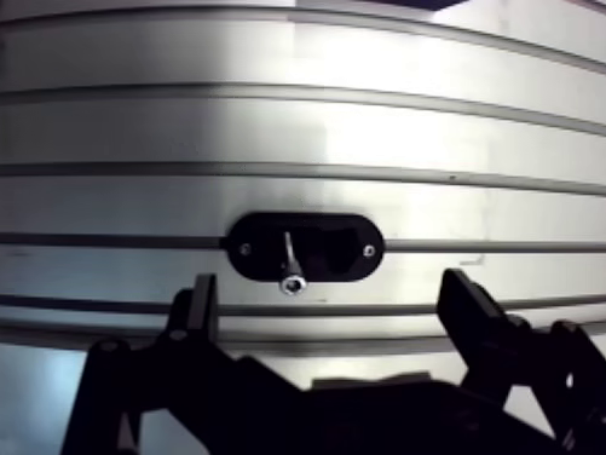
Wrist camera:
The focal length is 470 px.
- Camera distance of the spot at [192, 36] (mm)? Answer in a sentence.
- Along the camera's viewing axis, the spot at [192, 36] is 263 millimeters out.
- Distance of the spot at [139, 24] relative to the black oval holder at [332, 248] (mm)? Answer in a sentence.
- The straight-line distance between the black oval holder at [332, 248] and the spot at [139, 24] is 188 millimeters.
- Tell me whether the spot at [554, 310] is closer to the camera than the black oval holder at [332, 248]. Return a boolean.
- false
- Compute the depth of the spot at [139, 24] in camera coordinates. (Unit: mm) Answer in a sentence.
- In camera coordinates, the spot at [139, 24] has a depth of 255 millimeters.
